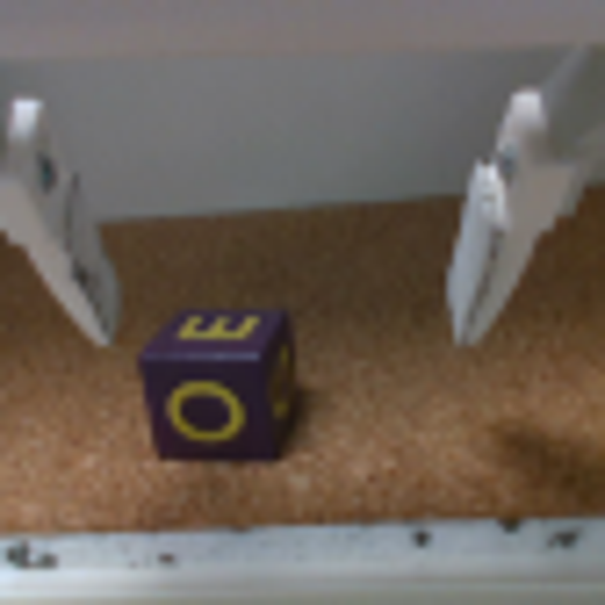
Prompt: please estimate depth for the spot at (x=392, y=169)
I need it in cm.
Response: 49.0

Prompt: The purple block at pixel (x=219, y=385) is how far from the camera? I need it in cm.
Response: 20.4

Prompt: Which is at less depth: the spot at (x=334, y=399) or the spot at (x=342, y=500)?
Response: spot at (x=342, y=500)

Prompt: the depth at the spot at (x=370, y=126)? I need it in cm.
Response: 48.2

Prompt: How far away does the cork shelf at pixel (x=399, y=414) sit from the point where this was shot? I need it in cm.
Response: 23.1

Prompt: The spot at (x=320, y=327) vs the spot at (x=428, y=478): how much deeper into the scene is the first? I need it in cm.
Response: 9.8

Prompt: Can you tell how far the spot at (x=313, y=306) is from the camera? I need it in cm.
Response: 32.0

